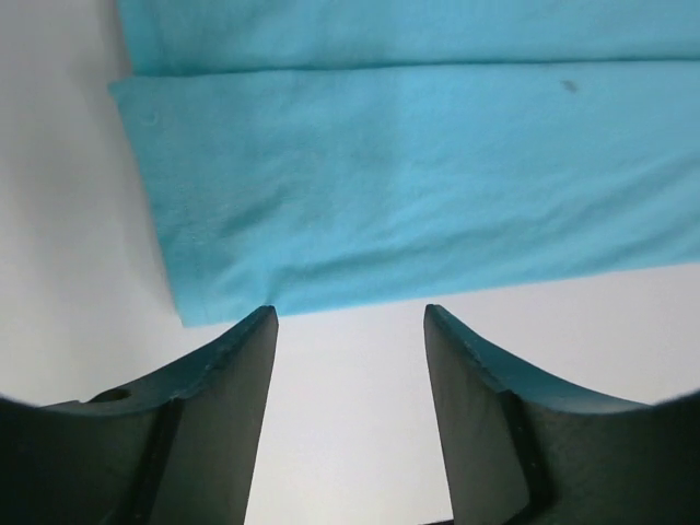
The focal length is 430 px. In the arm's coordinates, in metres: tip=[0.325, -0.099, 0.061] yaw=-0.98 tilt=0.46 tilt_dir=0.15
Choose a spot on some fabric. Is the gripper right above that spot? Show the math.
Fabric: pixel (307, 190)
Spot straight below the gripper: (321, 245)
Error right in the picture ≈ -0.005 m
Error up in the picture ≈ 0.027 m
Picture right, in the arm's axes = (cos(yaw), sin(yaw)) = (cos(-0.98), sin(-0.98)) = (0.557, -0.830)
Picture up, in the arm's axes = (-sin(yaw), cos(yaw)) = (0.830, 0.557)
Move = error right × picture right + error up × picture up = -0.005 × (0.557, -0.830) + 0.027 × (0.830, 0.557) = (0.020, 0.019) m
Target = tip + move = (0.325, -0.099) + (0.020, 0.019) = (0.345, -0.080) m
Distance to move = √(0.020² + 0.019²) = 0.028 m
Lined up (within 0.02 m)? 0.028 ≥ 0.02, so no
